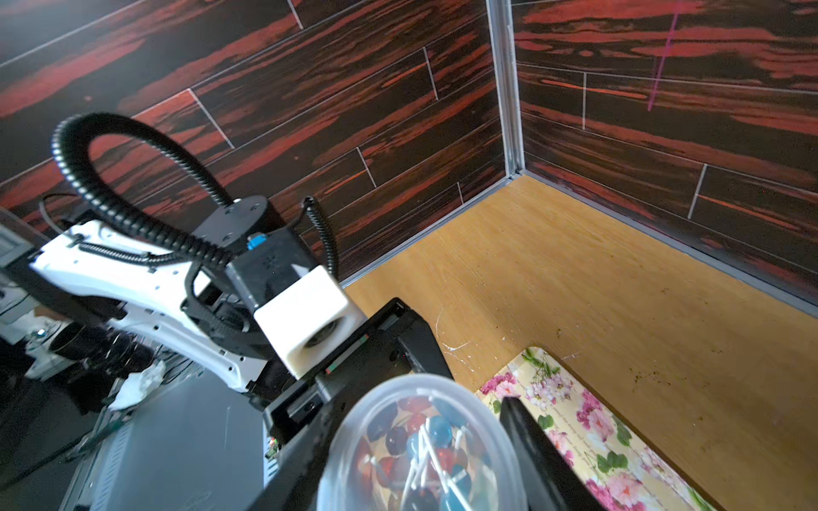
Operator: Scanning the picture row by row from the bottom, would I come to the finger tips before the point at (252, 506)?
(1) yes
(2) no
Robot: 2
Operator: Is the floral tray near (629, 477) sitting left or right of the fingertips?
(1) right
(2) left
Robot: 1
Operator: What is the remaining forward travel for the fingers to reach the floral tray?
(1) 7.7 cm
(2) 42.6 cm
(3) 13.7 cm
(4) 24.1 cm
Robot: 3
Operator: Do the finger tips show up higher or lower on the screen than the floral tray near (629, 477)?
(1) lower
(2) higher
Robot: 2
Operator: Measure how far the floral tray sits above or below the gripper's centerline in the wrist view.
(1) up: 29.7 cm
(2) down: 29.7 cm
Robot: 2
